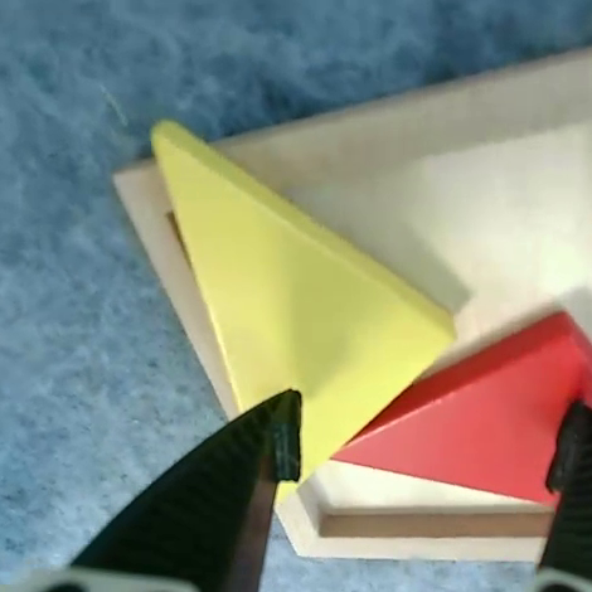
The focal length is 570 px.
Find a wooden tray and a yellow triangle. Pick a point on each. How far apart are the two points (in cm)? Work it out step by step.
Wooden tray: pixel (563, 182), depth ≈ 10.0 cm
Yellow triangle: pixel (314, 320), depth ≈ 11.6 cm
Difference across the image ≈ 5.1 cm
Depth difference = 11.6 - 10.0 = 1.6 cm
Total distance = √(difference across the image² + depth difference²) = √(5.1² + 1.6²) = 5.3 cm
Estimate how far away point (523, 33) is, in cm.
9.1
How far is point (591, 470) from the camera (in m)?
0.09
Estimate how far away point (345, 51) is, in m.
0.10
